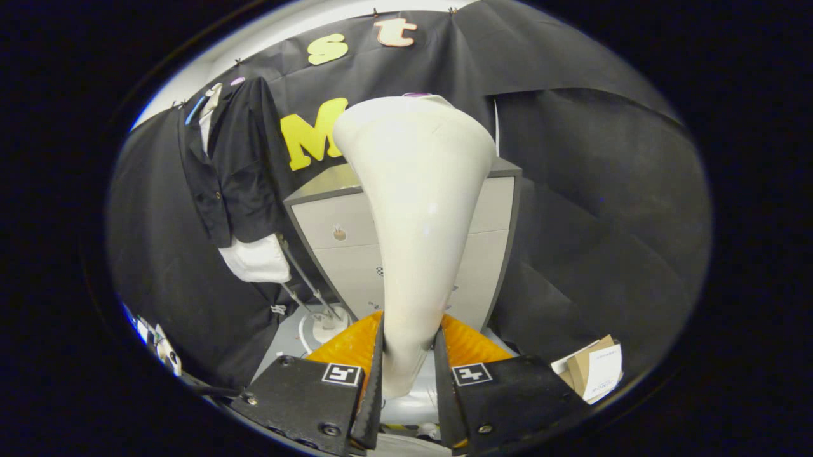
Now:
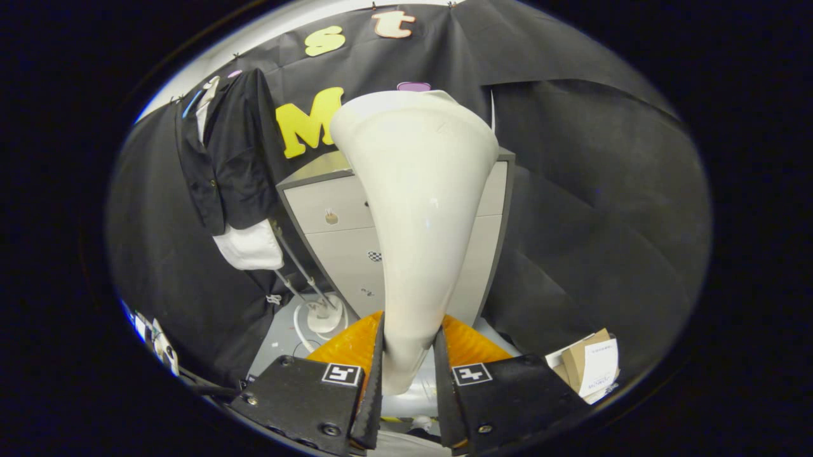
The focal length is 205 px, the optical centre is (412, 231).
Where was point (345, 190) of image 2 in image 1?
[353, 206]
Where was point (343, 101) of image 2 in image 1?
[346, 109]
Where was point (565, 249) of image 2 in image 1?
[570, 259]
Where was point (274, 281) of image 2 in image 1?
[279, 292]
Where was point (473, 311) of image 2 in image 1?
[479, 321]
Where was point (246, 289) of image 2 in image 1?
[250, 299]
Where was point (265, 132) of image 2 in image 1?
[271, 145]
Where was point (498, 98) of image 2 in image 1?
[502, 109]
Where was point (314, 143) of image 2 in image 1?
[319, 156]
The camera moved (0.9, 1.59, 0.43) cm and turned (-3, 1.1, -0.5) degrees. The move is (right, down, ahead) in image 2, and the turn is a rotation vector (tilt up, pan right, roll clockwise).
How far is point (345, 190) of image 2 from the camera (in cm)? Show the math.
In image 1: (353, 206)
Lens distortion: too large to triangulate
Depth ≈ 38.4 cm
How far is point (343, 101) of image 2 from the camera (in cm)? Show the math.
In image 1: (346, 109)
Lens distortion: too large to triangulate
Depth ≈ 63.8 cm
